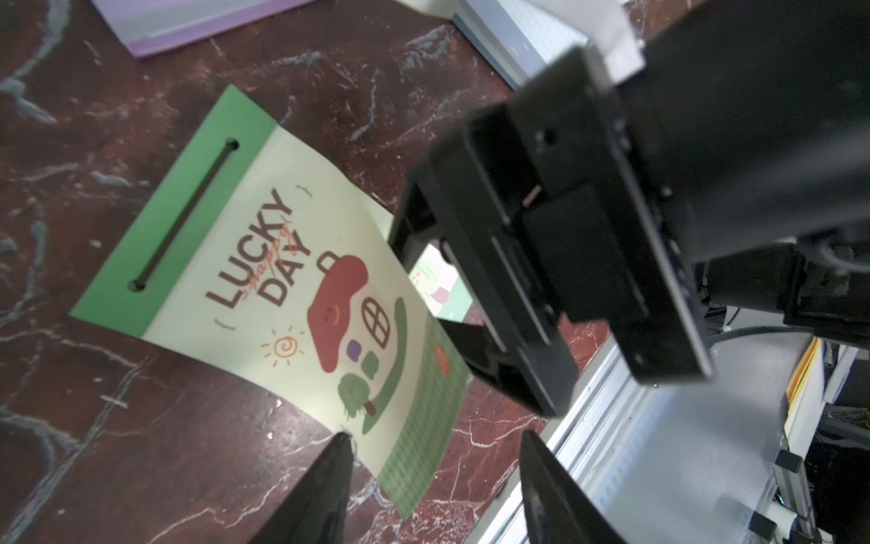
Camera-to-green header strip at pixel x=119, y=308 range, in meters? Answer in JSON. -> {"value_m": 0.116}
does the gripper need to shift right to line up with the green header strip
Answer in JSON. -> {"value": false}
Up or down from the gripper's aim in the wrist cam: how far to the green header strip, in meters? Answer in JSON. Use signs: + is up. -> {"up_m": 0.024}
